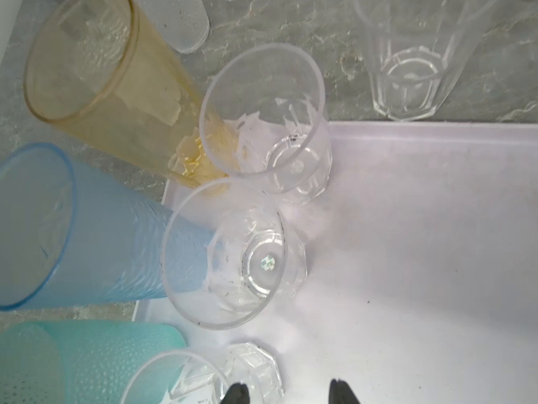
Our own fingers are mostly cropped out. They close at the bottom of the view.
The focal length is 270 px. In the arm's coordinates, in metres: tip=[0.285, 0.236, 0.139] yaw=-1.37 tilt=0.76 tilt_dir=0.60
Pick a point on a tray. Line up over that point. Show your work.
Tray: at (487, 299)
Spot straight below the gripper: (340, 344)
Gap right in the image ≈ 0.103 m
Gap up in the image ≈ 0.031 m
Image right, in the arm's axes = (cos(yaw), sin(yaw)) = (cos(-1.37), sin(-1.37)) = (0.199, -0.980)
Image up, in the arm's axes = (-sin(yaw), cos(yaw)) = (0.980, 0.199)
Move = gap right × image right + gap up × image up = 0.103 × (0.199, -0.980) + 0.031 × (0.980, 0.199) = (0.051, -0.095) m
Goal = tip + move = (0.285, 0.236) + (0.051, -0.095) = (0.336, 0.141) m
Length of the move = √(0.051² + (-0.095)²) = 0.108 m
Already lined up (within 0.02 m)? 0.108 ≥ 0.02, so no
